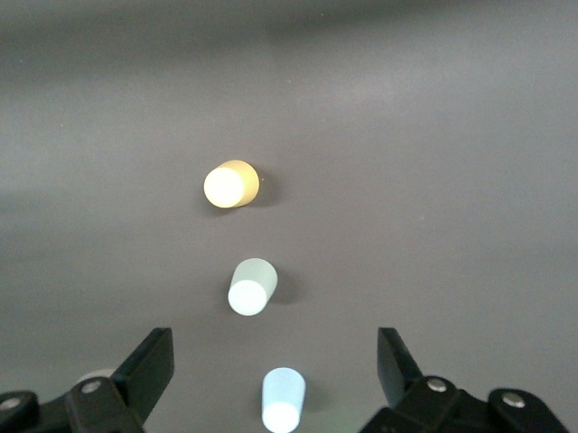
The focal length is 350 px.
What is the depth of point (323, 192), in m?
0.574
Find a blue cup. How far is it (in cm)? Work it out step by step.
Position in the image: (284, 400)
Endpoints: (262, 399), (303, 401)
Size in the image = √((303 - 262)² + (401 - 399)²) = 41 px
Real size ≈ 7.0 cm
Depth = focal length · real size / size in the image = 350 · 7.0 / 41 = 59.8 cm
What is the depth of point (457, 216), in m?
0.576
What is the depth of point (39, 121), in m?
0.563
